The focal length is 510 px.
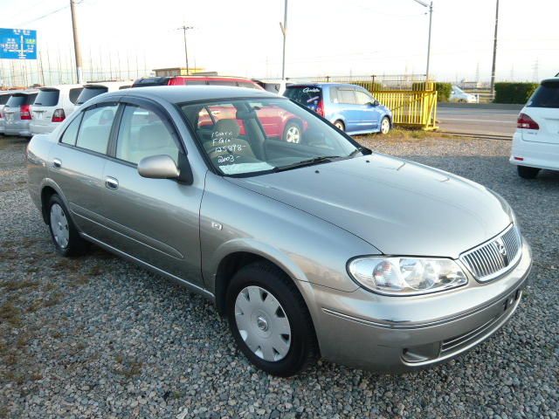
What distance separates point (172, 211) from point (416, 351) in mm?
1765

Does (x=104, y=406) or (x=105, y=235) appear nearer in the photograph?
(x=104, y=406)

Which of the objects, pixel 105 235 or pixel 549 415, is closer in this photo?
pixel 549 415

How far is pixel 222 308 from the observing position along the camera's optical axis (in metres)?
3.25

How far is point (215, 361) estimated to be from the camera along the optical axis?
10.4 feet

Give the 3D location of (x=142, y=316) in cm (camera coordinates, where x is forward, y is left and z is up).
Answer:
(379, 101, -79)

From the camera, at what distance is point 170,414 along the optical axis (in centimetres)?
271

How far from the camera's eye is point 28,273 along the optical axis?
15.2ft

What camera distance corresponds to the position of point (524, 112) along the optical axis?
760 centimetres

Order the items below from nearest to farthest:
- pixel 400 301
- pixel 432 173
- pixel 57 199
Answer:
pixel 400 301 < pixel 432 173 < pixel 57 199

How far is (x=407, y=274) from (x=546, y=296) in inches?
83.4

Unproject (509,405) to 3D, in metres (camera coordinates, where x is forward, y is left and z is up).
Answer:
(2.72, -1.22, -1.04)

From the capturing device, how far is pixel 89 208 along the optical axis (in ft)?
14.1

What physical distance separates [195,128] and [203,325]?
138 cm

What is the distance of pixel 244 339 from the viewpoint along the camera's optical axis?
3107 mm

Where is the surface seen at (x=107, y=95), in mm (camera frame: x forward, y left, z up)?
(4418, 1482, 984)

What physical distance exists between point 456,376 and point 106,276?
9.93 feet

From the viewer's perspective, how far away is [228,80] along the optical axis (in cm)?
1143

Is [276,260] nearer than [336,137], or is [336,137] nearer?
[276,260]

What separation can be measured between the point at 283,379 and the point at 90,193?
2.30 m

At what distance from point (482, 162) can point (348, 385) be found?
8.55 m

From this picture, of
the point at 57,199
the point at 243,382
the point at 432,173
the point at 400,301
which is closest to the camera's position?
the point at 400,301

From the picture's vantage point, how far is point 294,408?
2.73 m
